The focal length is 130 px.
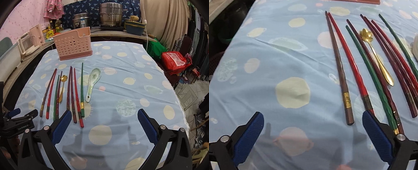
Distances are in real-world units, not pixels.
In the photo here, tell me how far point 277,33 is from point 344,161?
23.6 cm

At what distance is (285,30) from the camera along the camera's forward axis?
225 millimetres

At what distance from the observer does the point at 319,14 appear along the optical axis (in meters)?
0.249

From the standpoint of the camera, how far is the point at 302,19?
24.1 cm

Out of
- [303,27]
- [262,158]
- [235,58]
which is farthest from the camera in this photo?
[303,27]

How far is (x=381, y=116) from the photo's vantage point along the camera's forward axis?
14.2cm

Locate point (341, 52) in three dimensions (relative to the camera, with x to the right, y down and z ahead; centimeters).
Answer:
(4.4, -5.2, 19.3)

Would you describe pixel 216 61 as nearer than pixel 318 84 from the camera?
No

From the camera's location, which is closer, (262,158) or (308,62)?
(262,158)

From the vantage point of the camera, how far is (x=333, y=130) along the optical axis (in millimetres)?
138

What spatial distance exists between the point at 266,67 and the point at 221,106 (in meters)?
0.096

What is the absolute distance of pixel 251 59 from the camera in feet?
0.637

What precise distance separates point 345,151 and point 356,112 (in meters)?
0.049

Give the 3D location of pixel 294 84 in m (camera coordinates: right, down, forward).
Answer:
(-0.025, -0.001, 0.168)

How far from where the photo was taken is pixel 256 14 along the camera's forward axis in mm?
272

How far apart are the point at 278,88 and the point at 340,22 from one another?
0.179m

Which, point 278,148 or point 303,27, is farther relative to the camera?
point 303,27

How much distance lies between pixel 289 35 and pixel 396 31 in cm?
22.9

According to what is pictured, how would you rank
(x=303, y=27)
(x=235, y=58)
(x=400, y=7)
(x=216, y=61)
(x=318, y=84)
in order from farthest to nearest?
(x=216, y=61) → (x=400, y=7) → (x=303, y=27) → (x=235, y=58) → (x=318, y=84)

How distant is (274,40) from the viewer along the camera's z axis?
0.700 ft

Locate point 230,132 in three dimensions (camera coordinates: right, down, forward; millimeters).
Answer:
(-113, 68, 136)

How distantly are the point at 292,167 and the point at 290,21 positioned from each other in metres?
0.256

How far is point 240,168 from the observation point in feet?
0.374
